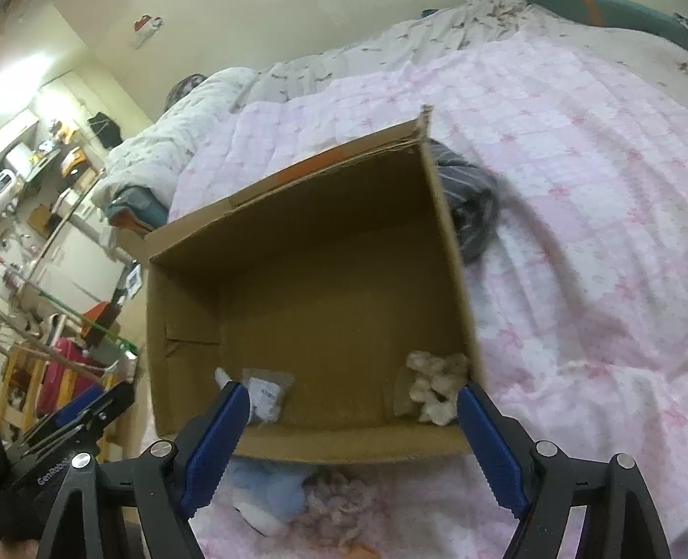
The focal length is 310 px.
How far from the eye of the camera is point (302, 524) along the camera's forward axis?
7.56 inches

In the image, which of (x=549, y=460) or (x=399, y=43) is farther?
(x=399, y=43)

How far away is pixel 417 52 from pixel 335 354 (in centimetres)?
97.1

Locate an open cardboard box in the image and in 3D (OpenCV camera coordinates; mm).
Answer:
(306,239), at (-36, -38, 292)

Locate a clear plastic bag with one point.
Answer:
[266, 391]

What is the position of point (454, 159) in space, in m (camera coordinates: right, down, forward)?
(0.120, -0.134, 0.302)

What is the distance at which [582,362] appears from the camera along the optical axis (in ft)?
0.603

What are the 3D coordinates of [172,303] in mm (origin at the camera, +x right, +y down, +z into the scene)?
(-183, 22, 288)

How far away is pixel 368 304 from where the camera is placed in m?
0.272

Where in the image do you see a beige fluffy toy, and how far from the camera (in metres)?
(437, 379), 0.205 metres

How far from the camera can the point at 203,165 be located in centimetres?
64.3

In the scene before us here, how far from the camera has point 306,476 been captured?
0.200m

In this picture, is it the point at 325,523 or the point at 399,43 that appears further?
the point at 399,43

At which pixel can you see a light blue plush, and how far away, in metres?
(271, 496), 0.194 metres

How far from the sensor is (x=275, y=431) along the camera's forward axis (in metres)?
0.245

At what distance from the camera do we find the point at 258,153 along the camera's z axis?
66.7cm

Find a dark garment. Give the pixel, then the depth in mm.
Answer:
(471,210), 267 mm

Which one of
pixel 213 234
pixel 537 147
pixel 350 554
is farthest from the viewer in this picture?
pixel 537 147

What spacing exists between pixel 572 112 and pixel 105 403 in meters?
0.636

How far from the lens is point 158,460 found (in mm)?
61

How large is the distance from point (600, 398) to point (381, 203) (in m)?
0.226

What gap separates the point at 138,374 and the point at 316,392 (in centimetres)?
155.6
